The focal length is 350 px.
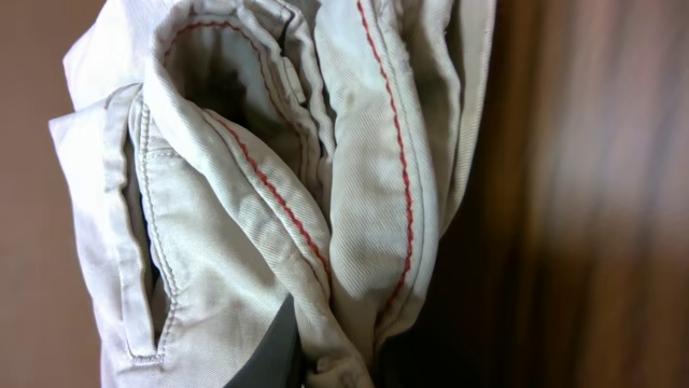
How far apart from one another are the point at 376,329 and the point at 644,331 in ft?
0.212

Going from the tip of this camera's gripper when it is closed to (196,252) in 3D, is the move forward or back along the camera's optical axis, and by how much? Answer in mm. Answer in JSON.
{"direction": "forward", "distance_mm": 31}

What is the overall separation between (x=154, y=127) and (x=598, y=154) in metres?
0.136

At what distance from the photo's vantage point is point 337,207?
0.284ft

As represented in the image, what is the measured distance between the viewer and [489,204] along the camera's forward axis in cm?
10.4

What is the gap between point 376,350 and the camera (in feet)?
0.260

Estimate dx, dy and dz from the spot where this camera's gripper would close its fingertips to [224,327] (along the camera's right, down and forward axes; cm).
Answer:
(-4.2, 1.3, 3.0)

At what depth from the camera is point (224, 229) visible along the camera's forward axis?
0.394ft

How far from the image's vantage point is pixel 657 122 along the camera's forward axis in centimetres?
7.6

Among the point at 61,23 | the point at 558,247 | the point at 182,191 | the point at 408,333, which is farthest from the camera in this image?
the point at 61,23

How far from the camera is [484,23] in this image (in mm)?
85

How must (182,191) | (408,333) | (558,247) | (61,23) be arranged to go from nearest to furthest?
(408,333)
(558,247)
(182,191)
(61,23)

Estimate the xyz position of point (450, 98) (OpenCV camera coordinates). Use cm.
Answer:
(2.8, -2.4, 8.8)

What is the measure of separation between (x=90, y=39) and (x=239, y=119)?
8.2cm

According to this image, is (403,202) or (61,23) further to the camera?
(61,23)

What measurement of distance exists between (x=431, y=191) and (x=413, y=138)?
0.044ft

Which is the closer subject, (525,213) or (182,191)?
(525,213)

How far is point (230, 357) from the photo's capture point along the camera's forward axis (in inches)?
4.85

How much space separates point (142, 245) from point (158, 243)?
0.017 metres

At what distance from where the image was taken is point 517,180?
0.322 ft

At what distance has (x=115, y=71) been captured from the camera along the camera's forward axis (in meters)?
0.137

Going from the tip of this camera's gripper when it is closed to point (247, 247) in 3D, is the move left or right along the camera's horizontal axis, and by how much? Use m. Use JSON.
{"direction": "left", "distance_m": 0.032}

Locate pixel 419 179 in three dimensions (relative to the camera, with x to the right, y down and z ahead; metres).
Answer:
(0.019, -0.003, 0.084)

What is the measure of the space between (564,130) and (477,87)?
0.025 metres

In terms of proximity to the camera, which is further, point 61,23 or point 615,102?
point 61,23

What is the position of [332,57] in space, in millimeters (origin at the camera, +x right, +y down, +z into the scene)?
(-2, -37, 95)

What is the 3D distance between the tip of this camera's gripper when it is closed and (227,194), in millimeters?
46
